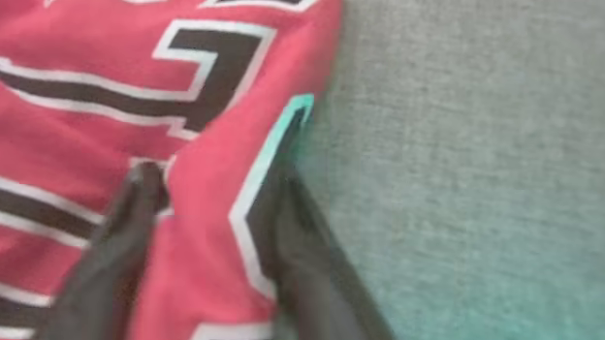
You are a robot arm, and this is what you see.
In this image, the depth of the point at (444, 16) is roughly 0.124 metres.
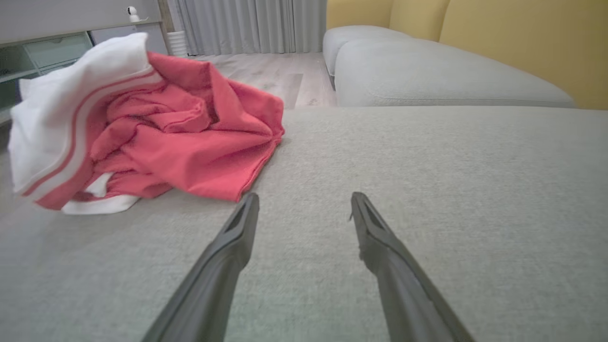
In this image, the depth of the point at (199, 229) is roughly 0.182 metres.
